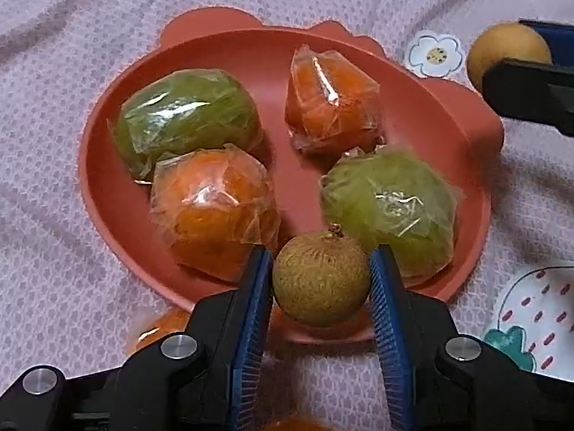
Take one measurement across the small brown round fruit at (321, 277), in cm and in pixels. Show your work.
True size ≈ 2.5 cm
Edge pixels: (316, 231), (327, 327)
Size in the image = sqrt((327 - 316)^2 + (327 - 231)^2) = 97 px
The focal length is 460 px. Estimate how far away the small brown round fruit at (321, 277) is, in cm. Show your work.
Distance from the camera = focal length * true size / size in the image = 460 * 2.5 / 97 = 11.9 cm
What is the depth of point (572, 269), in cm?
17.8
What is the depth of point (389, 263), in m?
0.110
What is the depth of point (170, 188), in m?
0.137
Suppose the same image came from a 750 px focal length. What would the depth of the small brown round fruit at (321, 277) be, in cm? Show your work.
Distance from the camera = focal length * true size / size in the image = 750 * 2.5 / 97 = 19.3 cm
